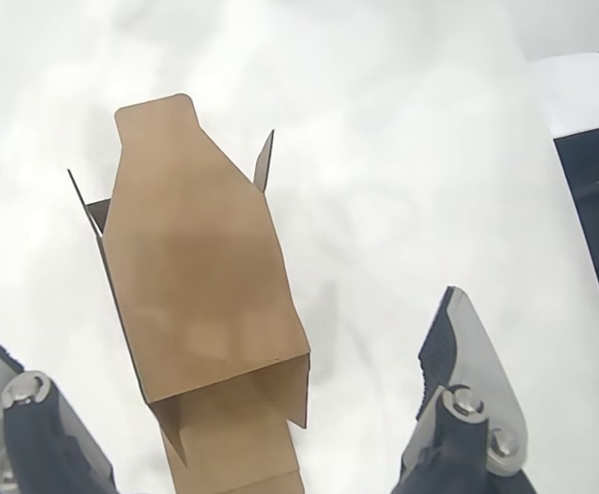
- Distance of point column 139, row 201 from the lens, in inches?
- Somewhere near 7.0 inches.
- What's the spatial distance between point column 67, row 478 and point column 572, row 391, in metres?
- Roughly 0.342 metres in a straight line.
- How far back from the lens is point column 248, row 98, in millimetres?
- 282 millimetres from the camera.
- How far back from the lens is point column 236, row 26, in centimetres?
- Roughly 29.0 centimetres from the viewpoint.
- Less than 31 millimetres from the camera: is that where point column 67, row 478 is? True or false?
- False
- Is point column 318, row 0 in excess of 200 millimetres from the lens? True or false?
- True
